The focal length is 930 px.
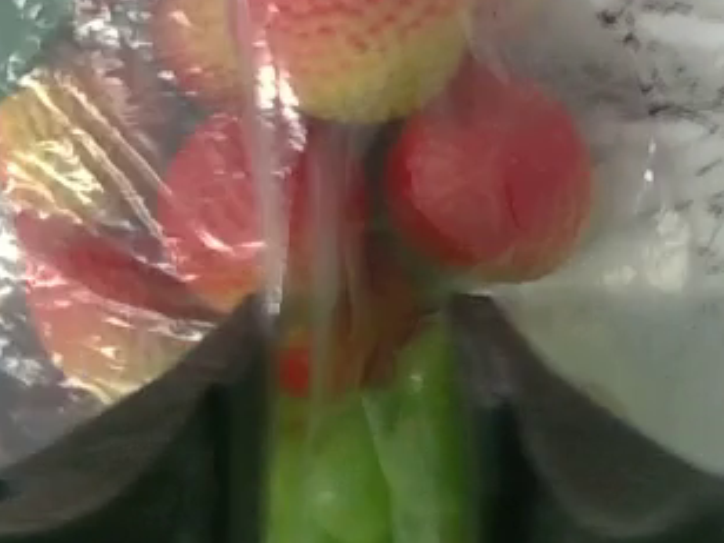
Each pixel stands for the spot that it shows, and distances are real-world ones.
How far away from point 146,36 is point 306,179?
1.46 inches

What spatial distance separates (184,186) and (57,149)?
0.081 ft

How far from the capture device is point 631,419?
17.2cm

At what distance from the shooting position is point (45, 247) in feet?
0.497

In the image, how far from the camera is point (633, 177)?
16.5cm

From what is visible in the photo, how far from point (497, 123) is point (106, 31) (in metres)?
0.063

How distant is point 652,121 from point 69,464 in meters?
0.119

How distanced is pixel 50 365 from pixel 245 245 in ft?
0.146

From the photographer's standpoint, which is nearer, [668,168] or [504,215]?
[504,215]

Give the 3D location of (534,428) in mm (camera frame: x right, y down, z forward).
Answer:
(17, 15, 91)

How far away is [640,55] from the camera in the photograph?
0.530 ft

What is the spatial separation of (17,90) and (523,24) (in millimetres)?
93

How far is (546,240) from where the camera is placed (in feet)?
0.459

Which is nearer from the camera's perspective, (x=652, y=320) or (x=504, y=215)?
(x=504, y=215)

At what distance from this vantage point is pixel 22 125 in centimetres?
15.1

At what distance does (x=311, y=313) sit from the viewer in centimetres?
13.3

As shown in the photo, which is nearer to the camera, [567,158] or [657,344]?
[567,158]

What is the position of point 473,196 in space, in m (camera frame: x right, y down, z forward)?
(0.016, -0.011, 0.132)

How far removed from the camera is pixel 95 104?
0.479 feet

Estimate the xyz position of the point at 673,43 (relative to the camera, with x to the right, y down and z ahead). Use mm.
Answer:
(55, -40, 157)

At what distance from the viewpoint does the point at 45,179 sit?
149 mm
